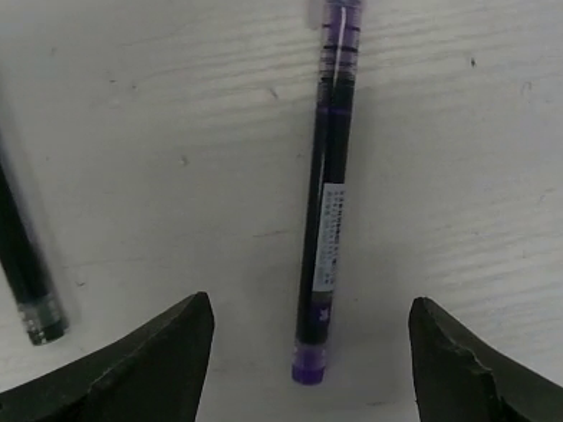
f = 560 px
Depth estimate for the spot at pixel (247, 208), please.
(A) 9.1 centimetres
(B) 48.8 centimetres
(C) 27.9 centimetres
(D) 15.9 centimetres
(D) 15.9 centimetres
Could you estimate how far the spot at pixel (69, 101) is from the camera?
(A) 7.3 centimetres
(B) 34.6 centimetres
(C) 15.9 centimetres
(C) 15.9 centimetres
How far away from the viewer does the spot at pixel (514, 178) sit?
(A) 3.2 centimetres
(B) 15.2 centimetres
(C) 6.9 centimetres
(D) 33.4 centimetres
(B) 15.2 centimetres
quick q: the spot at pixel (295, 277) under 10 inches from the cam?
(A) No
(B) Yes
(B) Yes
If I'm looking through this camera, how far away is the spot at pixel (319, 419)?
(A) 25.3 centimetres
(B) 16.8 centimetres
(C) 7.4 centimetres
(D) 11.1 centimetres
(B) 16.8 centimetres
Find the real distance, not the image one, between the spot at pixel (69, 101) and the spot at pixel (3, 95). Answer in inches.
0.7 inches
